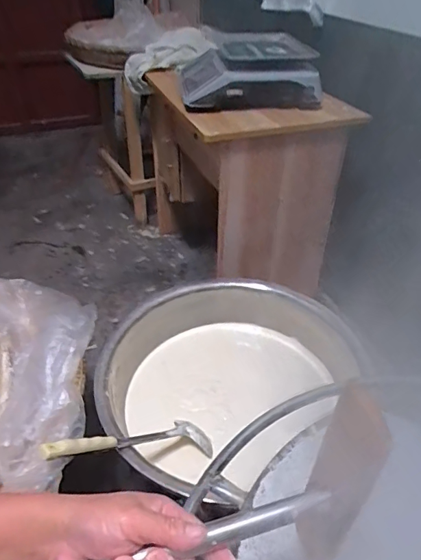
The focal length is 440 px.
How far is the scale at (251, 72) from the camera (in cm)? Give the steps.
Edges: (180, 75), (318, 71)
Actual size: about 34.5 cm
Size in pixels = sqrt((318 - 180)^2 + (75 - 71)^2) = 138 px
Depth = focal length * actual size / size in pixels = 440 * 34.5 / 138 = 110.0 cm
